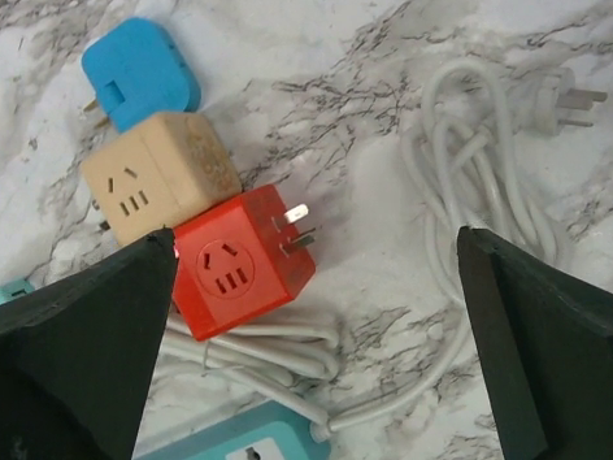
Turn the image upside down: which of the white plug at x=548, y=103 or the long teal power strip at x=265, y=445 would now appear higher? the long teal power strip
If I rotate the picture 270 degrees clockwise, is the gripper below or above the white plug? below
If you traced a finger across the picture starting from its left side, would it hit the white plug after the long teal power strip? yes
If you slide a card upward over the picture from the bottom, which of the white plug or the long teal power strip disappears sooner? the long teal power strip
